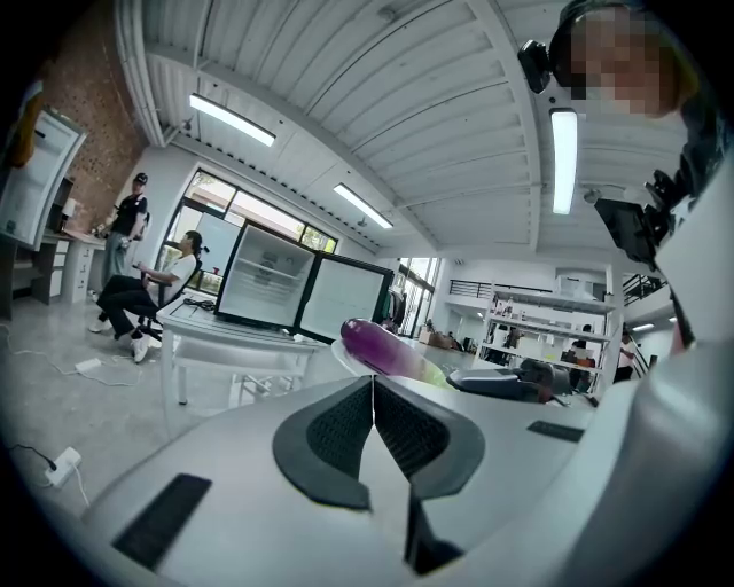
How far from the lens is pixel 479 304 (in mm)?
3797

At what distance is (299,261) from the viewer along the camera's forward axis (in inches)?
40.39

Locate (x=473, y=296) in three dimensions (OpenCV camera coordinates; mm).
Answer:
(2567, 99, 3907)

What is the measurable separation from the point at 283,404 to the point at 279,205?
428.1 centimetres

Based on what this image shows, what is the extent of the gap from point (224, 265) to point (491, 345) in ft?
15.811

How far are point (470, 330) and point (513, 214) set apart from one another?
3133 mm

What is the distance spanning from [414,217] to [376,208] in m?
0.743

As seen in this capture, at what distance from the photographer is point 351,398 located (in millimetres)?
84

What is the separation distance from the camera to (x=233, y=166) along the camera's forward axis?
235.4 cm

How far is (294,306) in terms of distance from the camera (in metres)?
0.943

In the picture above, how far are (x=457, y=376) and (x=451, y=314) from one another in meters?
4.804

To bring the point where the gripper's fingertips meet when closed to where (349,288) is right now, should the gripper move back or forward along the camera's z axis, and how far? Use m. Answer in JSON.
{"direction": "forward", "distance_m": 0.790}

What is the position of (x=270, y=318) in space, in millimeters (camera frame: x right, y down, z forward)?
(-537, 140, 861)

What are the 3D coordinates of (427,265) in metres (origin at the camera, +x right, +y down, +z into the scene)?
(1.585, -0.737, 4.559)

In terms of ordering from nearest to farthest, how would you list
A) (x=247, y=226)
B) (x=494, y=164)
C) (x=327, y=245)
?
(x=247, y=226) → (x=494, y=164) → (x=327, y=245)

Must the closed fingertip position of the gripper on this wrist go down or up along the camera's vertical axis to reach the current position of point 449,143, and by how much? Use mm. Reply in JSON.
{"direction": "up", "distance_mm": 1675}

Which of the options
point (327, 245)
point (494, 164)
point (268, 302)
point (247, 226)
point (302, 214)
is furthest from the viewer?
point (327, 245)

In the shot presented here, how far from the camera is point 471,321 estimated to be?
13.900 ft

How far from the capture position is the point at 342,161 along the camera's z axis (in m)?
1.913

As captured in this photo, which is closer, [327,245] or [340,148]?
[340,148]

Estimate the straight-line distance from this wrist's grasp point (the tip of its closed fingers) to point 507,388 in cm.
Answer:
15.1

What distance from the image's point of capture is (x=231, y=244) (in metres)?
2.717

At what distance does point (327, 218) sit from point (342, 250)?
0.928 m

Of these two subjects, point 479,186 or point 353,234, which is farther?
point 353,234

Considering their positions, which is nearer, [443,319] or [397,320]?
[443,319]

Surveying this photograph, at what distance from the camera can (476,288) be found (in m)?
3.870

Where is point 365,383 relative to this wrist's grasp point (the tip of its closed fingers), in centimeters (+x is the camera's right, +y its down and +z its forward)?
(-1.0, 0.1, -1.3)
